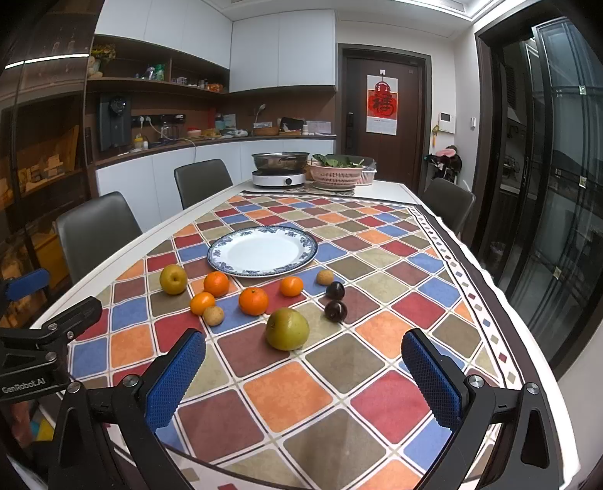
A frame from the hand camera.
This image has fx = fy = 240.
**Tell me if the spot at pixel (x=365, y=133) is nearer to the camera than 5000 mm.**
yes

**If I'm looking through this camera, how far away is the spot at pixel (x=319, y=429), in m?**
0.165 m

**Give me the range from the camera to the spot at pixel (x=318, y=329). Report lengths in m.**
0.285 m

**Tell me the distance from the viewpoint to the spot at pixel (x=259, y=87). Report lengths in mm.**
1834 mm

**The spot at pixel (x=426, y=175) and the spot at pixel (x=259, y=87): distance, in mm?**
1865 mm

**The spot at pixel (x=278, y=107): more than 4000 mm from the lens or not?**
no

